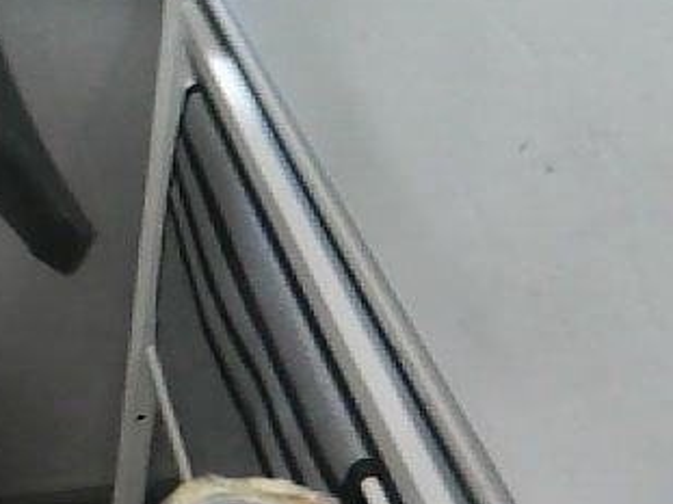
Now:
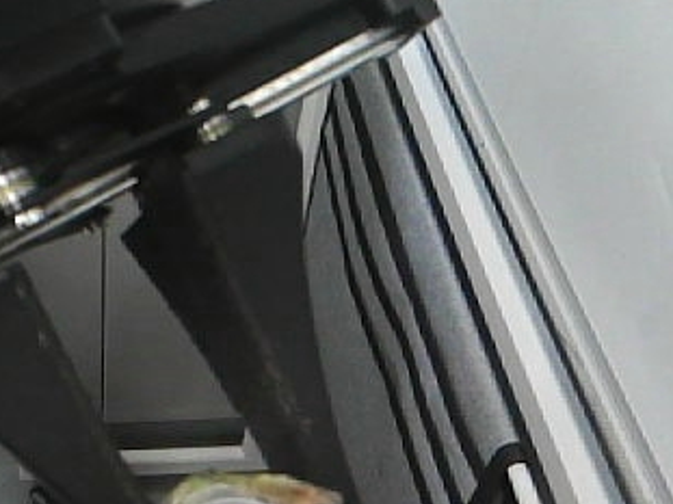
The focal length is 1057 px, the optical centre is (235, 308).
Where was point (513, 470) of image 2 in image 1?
[366, 483]
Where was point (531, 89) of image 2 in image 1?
[353, 130]
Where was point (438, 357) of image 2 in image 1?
[289, 389]
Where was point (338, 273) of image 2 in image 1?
[192, 325]
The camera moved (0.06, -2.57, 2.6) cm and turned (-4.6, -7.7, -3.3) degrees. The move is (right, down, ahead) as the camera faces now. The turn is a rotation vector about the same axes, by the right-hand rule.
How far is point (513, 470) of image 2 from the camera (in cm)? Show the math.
Match in image 1: (366, 483)
Lens distortion: small
Corrected for the turn = (366, 483) rotated by (4.6, 7.7, 3.3) degrees = (503, 411)
Parallax in y = 411 − 470 = -59 px
Pixels from centre = 411 − 308 = 103 px
Depth = (focal length × move down − pixels from centre × move ahead) / parallax = (1057 × (-2.57) − 103 × 2.6) / (-59) = (-2716.49 − 267.8) / (-59) = -2984.29 / (-59) = 50.6 cm
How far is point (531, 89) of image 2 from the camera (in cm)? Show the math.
Match in image 1: (353, 130)
Lens distortion: small
Corrected for the turn = (353, 130) rotated by (4.6, 7.7, 3.3) degrees = (516, 47)
Parallax in y = 47 − 89 = -42 px
Pixels from centre = 47 − 308 = -261 px
Depth = (focal length × move down − pixels from centre × move ahead) / parallax = (1057 × (-2.57) − (-261) × 2.6) / (-42) = (-2716.49 − (-678.6)) / (-42) = -2037.89 / (-42) = 48.5 cm
